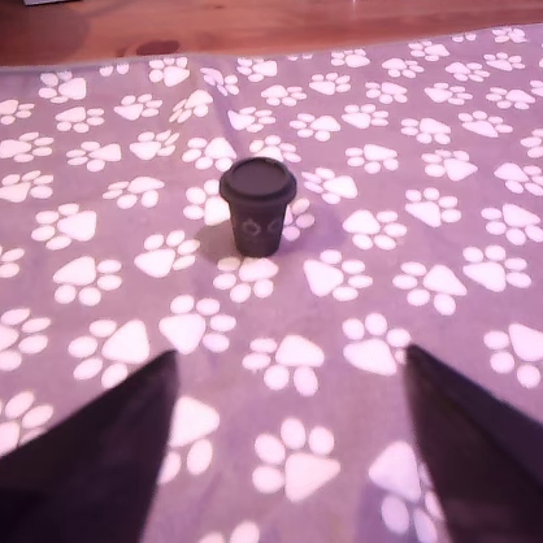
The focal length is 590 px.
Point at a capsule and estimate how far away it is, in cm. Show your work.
Location: (257, 207)
Opposite edges: (258, 157), (258, 257)
Apparent size = 257 - 157 = 100 px
Physical size ≈ 4.8 cm
Distance from the camera = focal length × physical size / apparent size = 590 × 4.8 / 100 = 28.3 cm
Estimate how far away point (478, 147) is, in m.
0.366
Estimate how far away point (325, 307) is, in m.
0.262
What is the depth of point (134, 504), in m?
0.106
